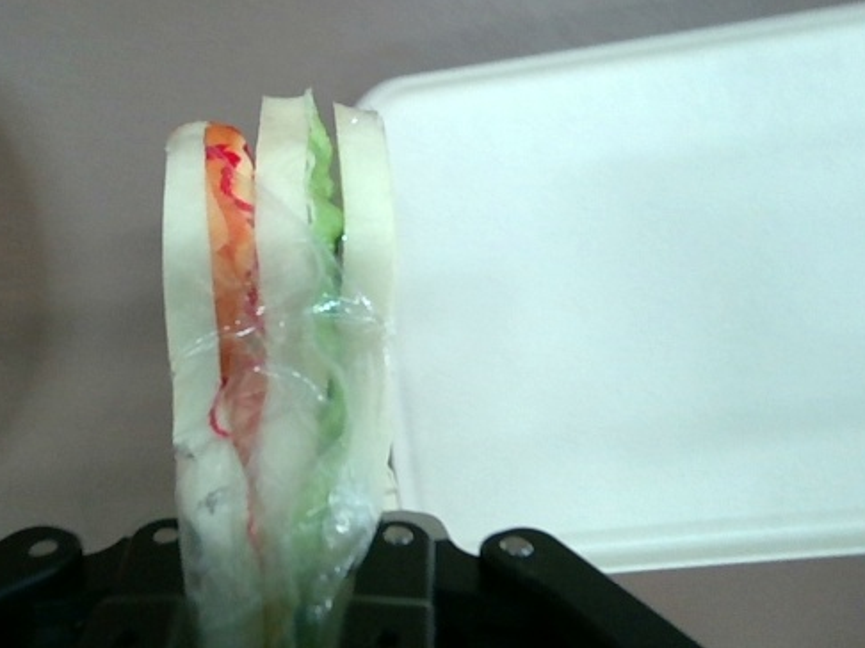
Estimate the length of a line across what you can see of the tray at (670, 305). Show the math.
True size ~ 27.1 cm
Edges: (638, 42), (677, 567)
Apparent size = sqrt((677 - 638)**2 + (567 - 42)**2) = 526 px
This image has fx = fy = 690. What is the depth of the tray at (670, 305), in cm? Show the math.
Depth = focal length * true size / apparent size = 690 * 27.1 / 526 = 35.5 cm
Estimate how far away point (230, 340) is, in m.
0.14
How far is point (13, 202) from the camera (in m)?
0.36
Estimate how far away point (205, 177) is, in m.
0.16
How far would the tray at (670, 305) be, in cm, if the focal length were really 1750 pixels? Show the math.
Depth = focal length * true size / apparent size = 1750 * 27.1 / 526 = 90.2 cm
